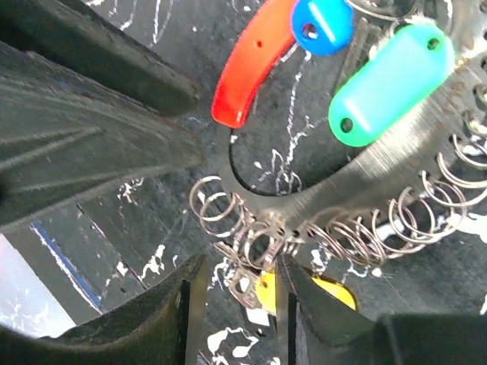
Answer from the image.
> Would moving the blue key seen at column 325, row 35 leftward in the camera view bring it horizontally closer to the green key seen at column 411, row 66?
No.
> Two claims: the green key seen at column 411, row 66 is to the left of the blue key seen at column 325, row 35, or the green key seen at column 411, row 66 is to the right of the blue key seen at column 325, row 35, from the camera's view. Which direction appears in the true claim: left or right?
Right.
